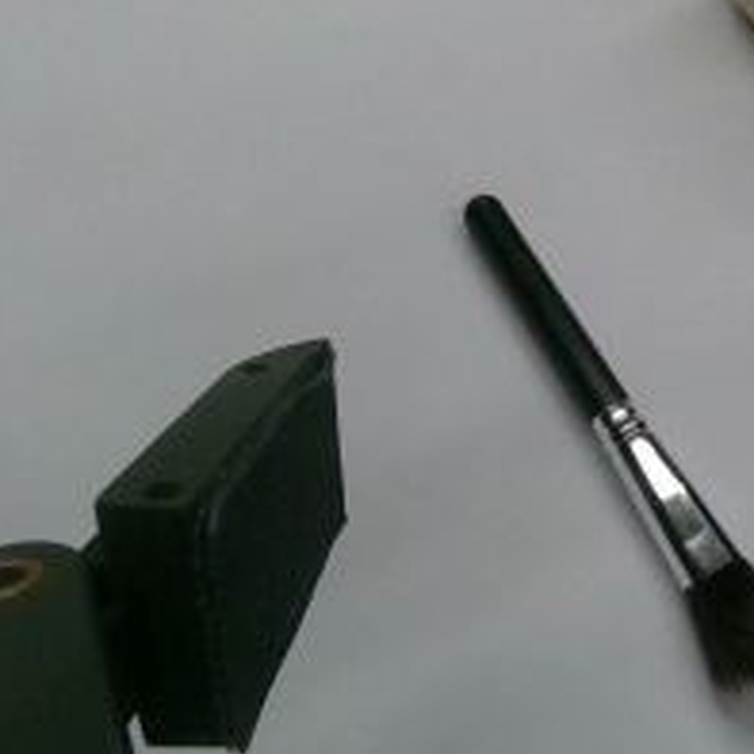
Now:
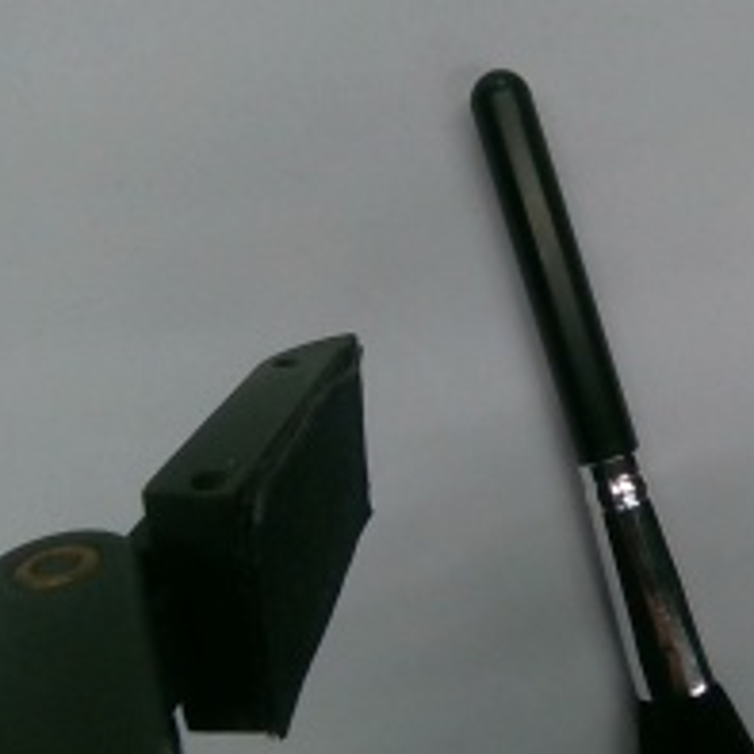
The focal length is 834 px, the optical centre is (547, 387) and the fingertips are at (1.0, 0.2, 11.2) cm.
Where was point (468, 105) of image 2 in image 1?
[460, 219]
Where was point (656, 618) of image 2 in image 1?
[679, 515]
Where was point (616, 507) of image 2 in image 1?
[622, 432]
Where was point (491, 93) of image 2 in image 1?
[480, 209]
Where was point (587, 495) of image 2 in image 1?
[603, 445]
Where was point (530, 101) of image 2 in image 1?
[506, 213]
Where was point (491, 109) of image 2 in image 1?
[482, 218]
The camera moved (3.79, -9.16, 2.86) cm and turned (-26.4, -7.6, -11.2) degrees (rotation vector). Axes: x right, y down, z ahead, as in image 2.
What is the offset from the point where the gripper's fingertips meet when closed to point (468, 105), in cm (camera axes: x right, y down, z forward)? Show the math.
Match in image 1: (460, 219)
Lens distortion: small
With the camera's turn undone = (460, 219) rotated by (26.4, 7.6, 11.2) degrees = (652, -263)
Disparity in y = -263 - 105 = -368 px
Pixels from centre = -263 - 387 = -650 px
Depth = (focal length * move down - pixels from centre * move ahead) / disparity = (834 * (-9.16) - (-650) * 2.86) / (-368) = (-7639.44 - (-1859)) / (-368) = -5780.44 / (-368) = 15.7 cm
Right of the camera = (x - centre x) * depth / focal length = (468 - 547) * 15.7 / 834 = -1.5 cm
Down from the camera = (y - centre y) * depth / focal length = (105 - 387) * 15.7 / 834 = -5.3 cm
From the fingertips = (right, down, depth) - fingertips = (-1.5, -5.3, 15.7) - (1.0, 0.2, 11.2) = (-2.5, -5.5, 4.5) cm
Between the fingers? no
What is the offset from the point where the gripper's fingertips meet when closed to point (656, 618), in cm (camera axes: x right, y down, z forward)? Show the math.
Match in image 1: (679, 515)
Lens distortion: small
With the camera's turn undone = (679, 515) rotated by (26.4, 7.6, 11.2) degrees = (813, 158)
Disparity in y = 158 - 618 = -460 px
Pixels from centre = 158 - 387 = -229 px
Depth = (focal length * move down - pixels from centre * move ahead) / disparity = (834 * (-9.16) - (-229) * 2.86) / (-460) = (-7639.44 - (-654.94)) / (-460) = -6984.5 / (-460) = 15.2 cm
Right of the camera = (x - centre x) * depth / focal length = (656 - 547) * 15.2 / 834 = 2.0 cm
Down from the camera = (y - centre y) * depth / focal length = (618 - 387) * 15.2 / 834 = 4.2 cm
From the fingertips = (right, down, depth) - fingertips = (2.0, 4.2, 15.2) - (1.0, 0.2, 11.2) = (1.0, 4.0, 4.0) cm
Between the fingers? no
